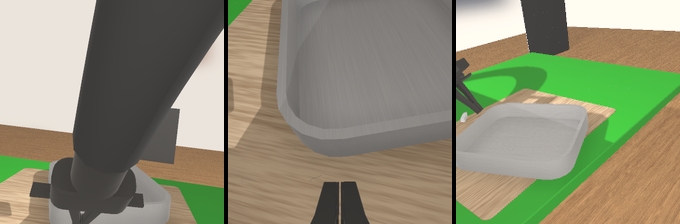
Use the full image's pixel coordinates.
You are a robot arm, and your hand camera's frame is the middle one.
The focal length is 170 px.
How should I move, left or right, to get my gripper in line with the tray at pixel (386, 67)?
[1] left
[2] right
2

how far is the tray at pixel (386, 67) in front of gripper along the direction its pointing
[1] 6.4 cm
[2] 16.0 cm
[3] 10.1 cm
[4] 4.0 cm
3

